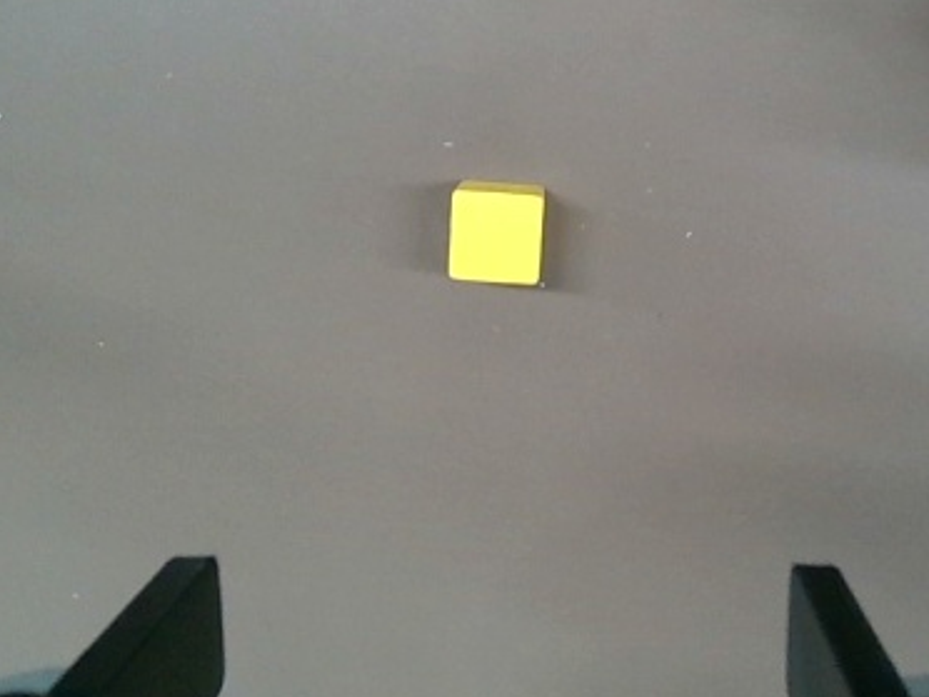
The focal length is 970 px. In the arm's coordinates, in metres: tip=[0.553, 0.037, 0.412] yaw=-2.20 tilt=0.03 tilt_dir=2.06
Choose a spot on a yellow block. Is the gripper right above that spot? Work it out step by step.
Yellow block: at (498, 218)
Spot straight below the gripper: (561, 237)
Offset right in the picture ≈ -0.033 m
Offset up in the picture ≈ 0.018 m
Picture right, in the arm's axes = (cos(yaw), sin(yaw)) = (cos(-2.20), sin(-2.20)) = (-0.589, -0.808)
Picture up, in the arm's axes = (-sin(yaw), cos(yaw)) = (0.808, -0.589)
Move = offset right × picture right + offset up × picture up = -0.033 × (-0.589, -0.808) + 0.018 × (0.808, -0.589) = (0.034, 0.016) m
New position = tip + move = (0.553, 0.037) + (0.034, 0.016) = (0.587, 0.053) m
Length of the move = √(0.034² + 0.016²) = 0.038 m
Lined up (within 0.02 m)? 0.038 ≥ 0.02, so no
